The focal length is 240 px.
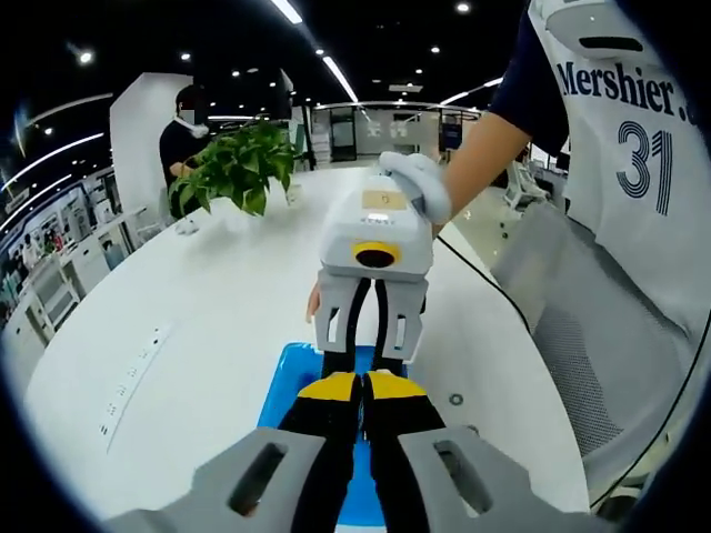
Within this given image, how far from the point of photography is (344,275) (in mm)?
179

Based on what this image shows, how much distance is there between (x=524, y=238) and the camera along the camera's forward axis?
355 millimetres

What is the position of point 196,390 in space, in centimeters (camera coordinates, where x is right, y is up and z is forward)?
(-20.6, -15.3, 21.3)

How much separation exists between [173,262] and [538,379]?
0.826 m

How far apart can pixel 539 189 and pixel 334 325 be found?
2555 mm

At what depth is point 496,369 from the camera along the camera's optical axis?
0.234 metres

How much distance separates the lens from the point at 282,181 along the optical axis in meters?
0.632

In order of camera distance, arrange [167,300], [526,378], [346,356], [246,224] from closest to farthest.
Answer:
1. [346,356]
2. [526,378]
3. [167,300]
4. [246,224]

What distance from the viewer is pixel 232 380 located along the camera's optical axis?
235 mm

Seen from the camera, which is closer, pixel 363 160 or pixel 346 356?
pixel 346 356

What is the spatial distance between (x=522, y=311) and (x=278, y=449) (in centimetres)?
40.8

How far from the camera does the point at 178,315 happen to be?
0.330 metres

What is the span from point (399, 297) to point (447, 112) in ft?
22.173

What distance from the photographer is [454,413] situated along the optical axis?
19.5 cm

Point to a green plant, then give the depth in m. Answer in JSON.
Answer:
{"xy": [239, 167], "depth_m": 0.489}

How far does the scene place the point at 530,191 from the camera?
1.785 meters

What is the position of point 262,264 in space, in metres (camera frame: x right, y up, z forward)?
(-0.209, 0.009, 0.476)

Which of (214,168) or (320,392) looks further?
(214,168)
